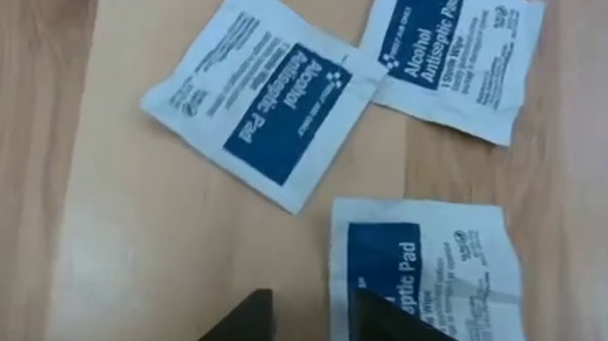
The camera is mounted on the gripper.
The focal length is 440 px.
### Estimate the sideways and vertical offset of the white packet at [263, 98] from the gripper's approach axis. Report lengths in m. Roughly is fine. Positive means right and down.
-0.01, -0.05

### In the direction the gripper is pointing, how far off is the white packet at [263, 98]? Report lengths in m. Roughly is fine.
0.03

